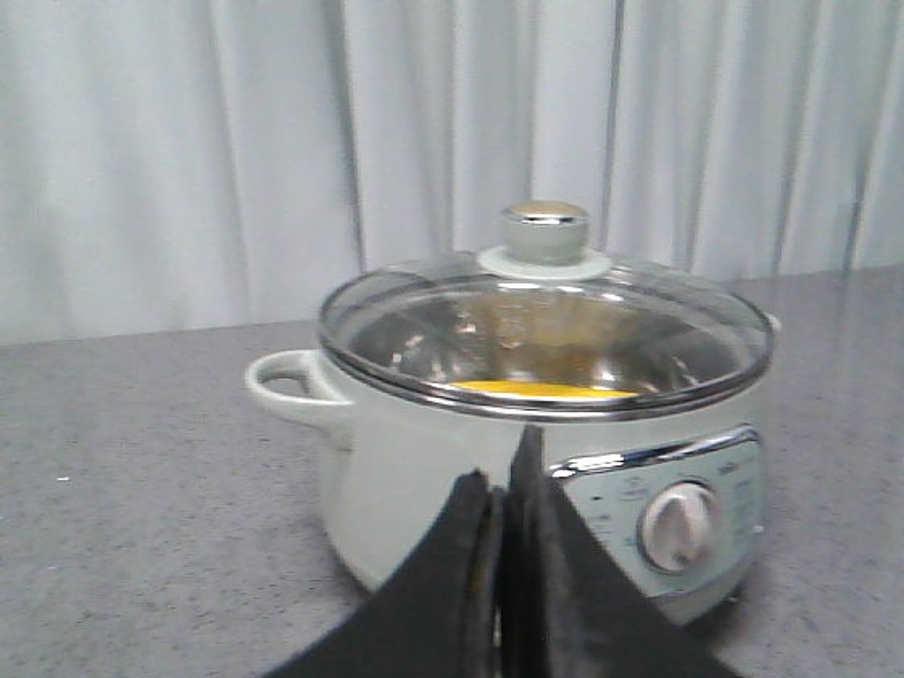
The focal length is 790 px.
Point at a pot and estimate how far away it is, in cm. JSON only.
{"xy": [679, 463], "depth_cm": 33.1}
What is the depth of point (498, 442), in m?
0.323
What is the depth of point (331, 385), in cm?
37.0
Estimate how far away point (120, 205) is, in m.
0.722
